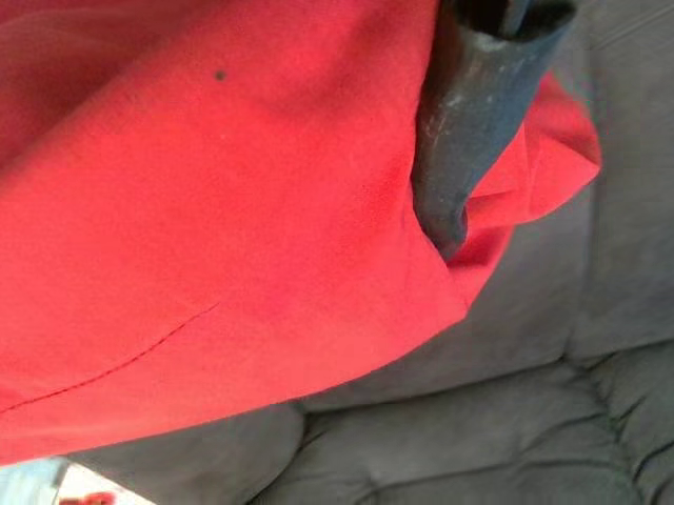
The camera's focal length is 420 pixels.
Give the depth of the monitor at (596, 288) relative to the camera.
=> This photo doesn't show any monitor.
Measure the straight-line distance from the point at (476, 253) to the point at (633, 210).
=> 466 mm
